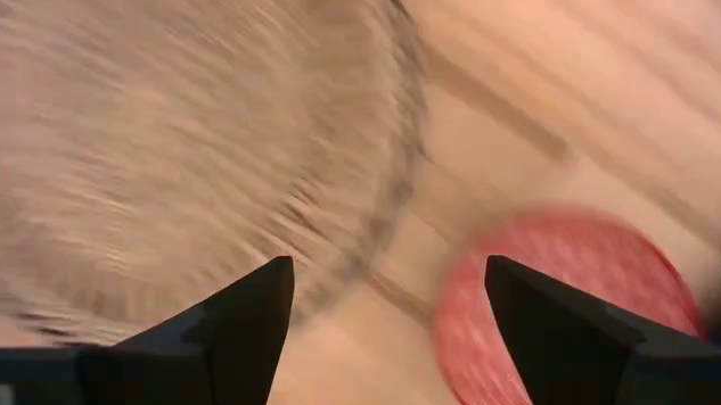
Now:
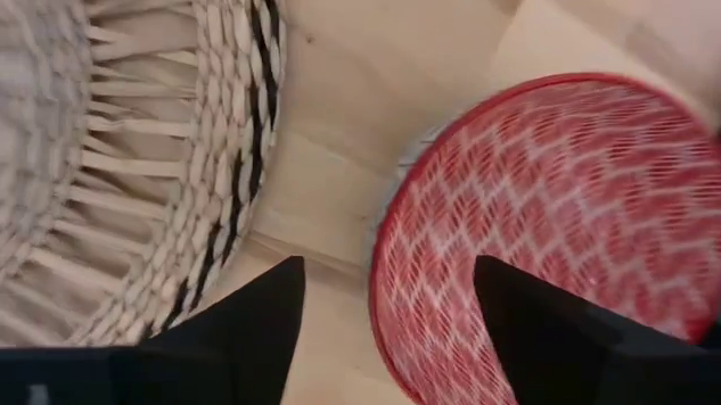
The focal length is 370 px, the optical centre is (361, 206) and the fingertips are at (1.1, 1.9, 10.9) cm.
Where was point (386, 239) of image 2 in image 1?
[453, 294]
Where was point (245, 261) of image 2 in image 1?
[359, 283]
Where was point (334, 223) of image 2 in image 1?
[418, 272]
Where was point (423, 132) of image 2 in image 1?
[491, 230]
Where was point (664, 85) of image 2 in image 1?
[683, 231]
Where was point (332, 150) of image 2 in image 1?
[431, 226]
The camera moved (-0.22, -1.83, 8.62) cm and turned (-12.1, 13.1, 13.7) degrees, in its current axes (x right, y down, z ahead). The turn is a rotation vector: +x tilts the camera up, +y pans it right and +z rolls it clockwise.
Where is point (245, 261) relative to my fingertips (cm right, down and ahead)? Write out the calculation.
In image 1: (359, 283)
Lens distortion: small
Without the rotation = (359, 283) rotated by (12.1, -13.1, -13.7) degrees = (284, 213)
Disparity in y = 213 - 261 = -48 px
Pixels from centre = 213 - 206 = 7 px
Depth = (focal length * move down - pixels from centre * move ahead) / disparity = (370 * (-1.83) - 7 * 8.62) / (-48) = (-677.1 - 60.34) / (-48) = -737.44 / (-48) = 15.4 cm
Right of the camera = (x - centre x) * depth / focal length = (245 - 361) * 15.4 / 370 = -4.8 cm
Down from the camera = (y - centre y) * depth / focal length = (261 - 206) * 15.4 / 370 = 2.3 cm
From the fingertips = (right, down, depth) - fingertips = (-4.8, 2.3, 15.4) - (1.1, 1.9, 10.9) = (-5.9, 0.4, 4.5) cm
Between the fingers? no
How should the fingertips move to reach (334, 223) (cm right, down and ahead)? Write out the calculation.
In image 1: (418, 272)
Lens distortion: small
Without the rotation = (418, 272) rotated by (12.1, -13.1, -13.7) degrees = (338, 188)
Disparity in y = 188 - 223 = -35 px
Pixels from centre = 188 - 206 = -18 px
Depth = (focal length * move down - pixels from centre * move ahead) / disparity = (370 * (-1.83) - (-18) * 8.62) / (-35) = (-677.1 - (-155.16)) / (-35) = -521.94 / (-35) = 14.9 cm
Right of the camera = (x - centre x) * depth / focal length = (334 - 361) * 14.9 / 370 = -1.1 cm
Down from the camera = (y - centre y) * depth / focal length = (223 - 206) * 14.9 / 370 = 0.7 cm
From the fingertips = (right, down, depth) - fingertips = (-1.1, 0.7, 14.9) - (1.1, 1.9, 10.9) = (-2.2, -1.2, 4.0) cm
Between the fingers? no
